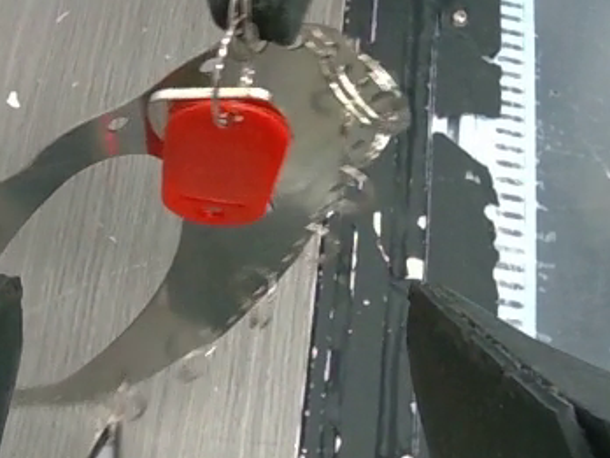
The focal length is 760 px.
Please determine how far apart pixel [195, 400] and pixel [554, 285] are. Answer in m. About 0.219 meters.
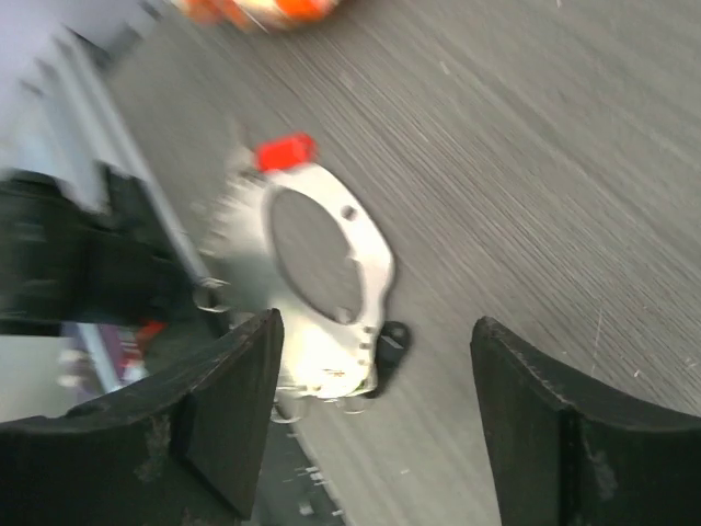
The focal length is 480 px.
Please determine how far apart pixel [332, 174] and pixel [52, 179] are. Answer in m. About 0.163 meters.
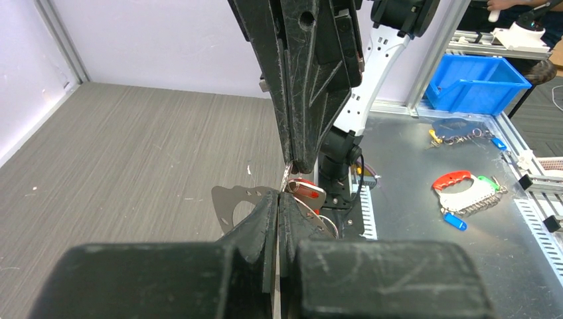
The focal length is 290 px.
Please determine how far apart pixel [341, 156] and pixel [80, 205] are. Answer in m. About 0.541 meters.
